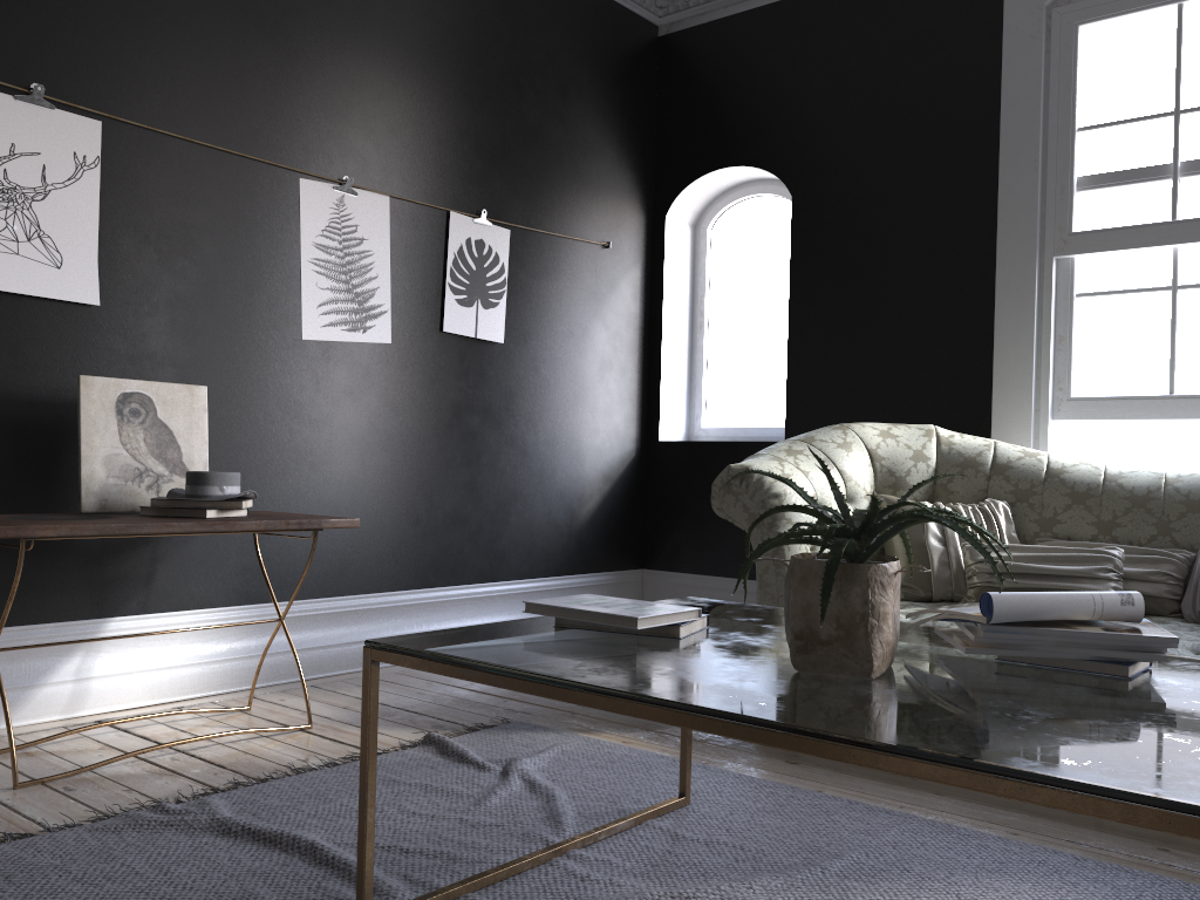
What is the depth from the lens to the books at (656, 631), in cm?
222.5
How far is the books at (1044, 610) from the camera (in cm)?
197.1
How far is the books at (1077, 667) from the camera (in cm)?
192.4
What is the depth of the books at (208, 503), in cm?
337.1
